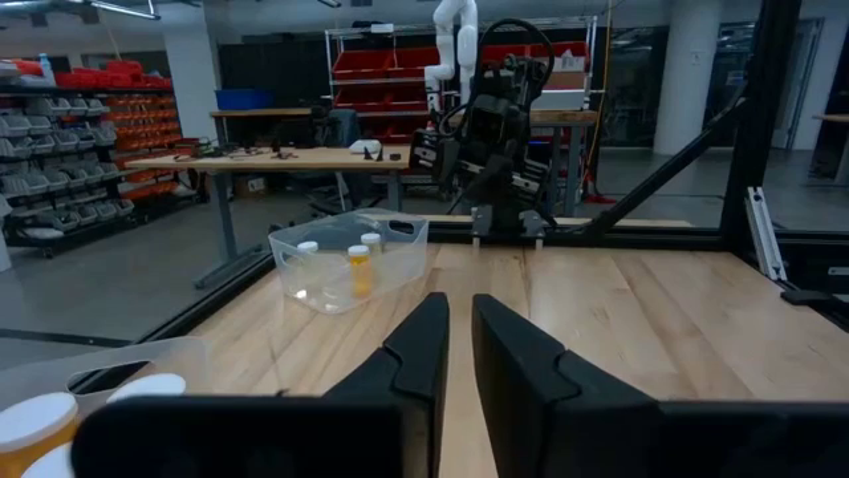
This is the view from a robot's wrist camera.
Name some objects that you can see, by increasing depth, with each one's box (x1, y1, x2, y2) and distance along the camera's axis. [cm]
- wooden workbench: [192, 244, 849, 478]; 48.1 cm
- clear plastic bin: [269, 208, 428, 313]; 53.5 cm
- wooden workbench: [126, 145, 410, 171]; 240.4 cm
- red storage bin: [73, 68, 110, 88]; 372.9 cm
- red storage bin: [386, 88, 427, 112]; 374.9 cm
- red storage bin: [109, 72, 134, 88]; 384.5 cm
- red storage bin: [387, 46, 439, 78]; 385.6 cm
- red storage bin: [334, 88, 389, 113]; 386.0 cm
- red storage bin: [106, 60, 143, 74]; 386.0 cm
- red storage bin: [333, 50, 391, 81]; 402.2 cm
- blue storage bin: [216, 89, 273, 110]; 434.2 cm
- cardboard box: [235, 175, 268, 198]; 482.1 cm

